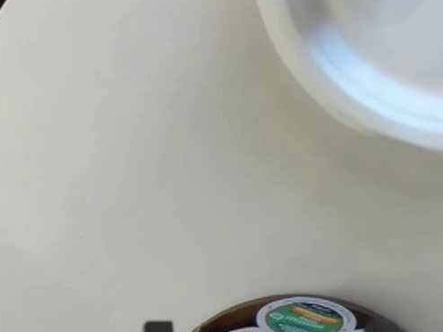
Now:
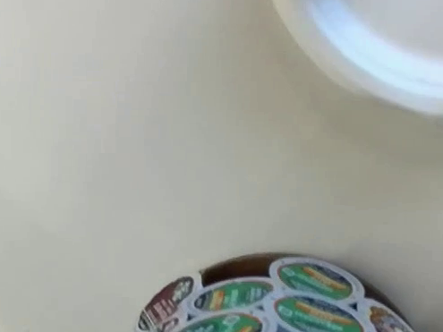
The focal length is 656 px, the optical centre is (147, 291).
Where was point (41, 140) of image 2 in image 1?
[51, 195]
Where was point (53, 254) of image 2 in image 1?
[68, 306]
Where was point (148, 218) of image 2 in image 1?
[161, 266]
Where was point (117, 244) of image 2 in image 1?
[132, 294]
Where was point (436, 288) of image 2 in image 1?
out of view
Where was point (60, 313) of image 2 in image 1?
out of view
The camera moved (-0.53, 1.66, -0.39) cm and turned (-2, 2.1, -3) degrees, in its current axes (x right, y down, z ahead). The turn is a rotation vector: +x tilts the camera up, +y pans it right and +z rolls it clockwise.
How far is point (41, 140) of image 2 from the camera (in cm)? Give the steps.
Same point in image 1: (51, 195)
Lens distortion: small
With the camera's turn undone = (51, 195) rotated by (2, -2.1, 3) degrees = (32, 165)
Parallax in y = 165 - 140 = 25 px
Pixels from centre = 165 - 291 = -126 px
Depth = (focal length * move down - pixels from centre * move ahead) / parallax = (656 * 1.66 - (-126) * (-0.39)) / 25 = (1088.96 - 49.14) / 25 = 1039.82 / 25 = 41.6 cm
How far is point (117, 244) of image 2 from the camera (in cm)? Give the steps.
Same point in image 1: (132, 294)
Lens distortion: small
With the camera's turn undone = (132, 294) rotated by (2, -2.1, 3) degrees = (108, 270)
Parallax in y = 270 - 244 = 26 px
Pixels from centre = 270 - 291 = -21 px
Depth = (focal length * move down - pixels from centre * move ahead) / parallax = (656 * 1.66 - (-21) * (-0.39)) / 26 = (1088.96 - 8.19) / 26 = 1080.77 / 26 = 41.6 cm
